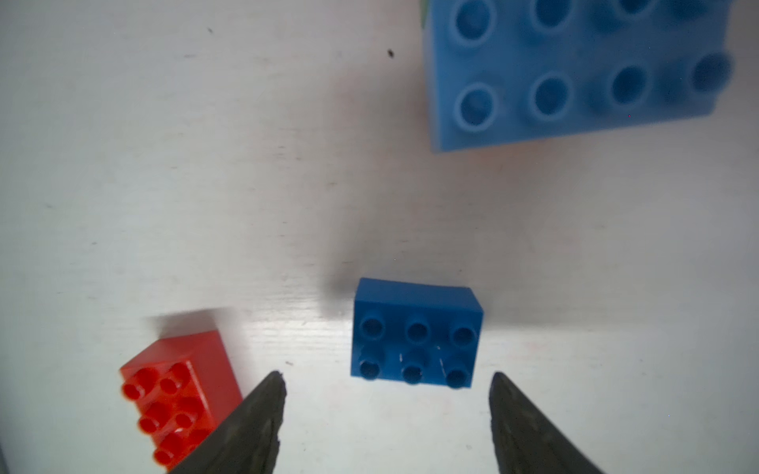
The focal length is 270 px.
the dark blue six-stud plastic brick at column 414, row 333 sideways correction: Right: 1.2 centimeters.
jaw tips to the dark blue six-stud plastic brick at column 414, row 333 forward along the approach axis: 1.1 centimeters.
